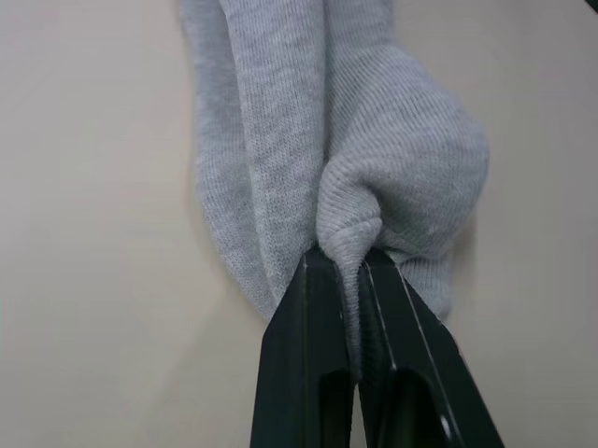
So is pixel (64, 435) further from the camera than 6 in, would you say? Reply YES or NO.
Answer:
NO
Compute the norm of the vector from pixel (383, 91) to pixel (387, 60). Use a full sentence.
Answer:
The distance separating pixel (383, 91) and pixel (387, 60) is roughly 0.6 in.
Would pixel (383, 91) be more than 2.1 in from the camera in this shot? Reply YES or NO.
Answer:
YES
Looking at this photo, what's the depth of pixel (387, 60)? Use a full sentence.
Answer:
The estimated depth of pixel (387, 60) from the camera is 4.0 in.
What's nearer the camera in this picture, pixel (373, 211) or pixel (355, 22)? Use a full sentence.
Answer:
Between pixel (373, 211) and pixel (355, 22), the one more in the foreground is pixel (373, 211).
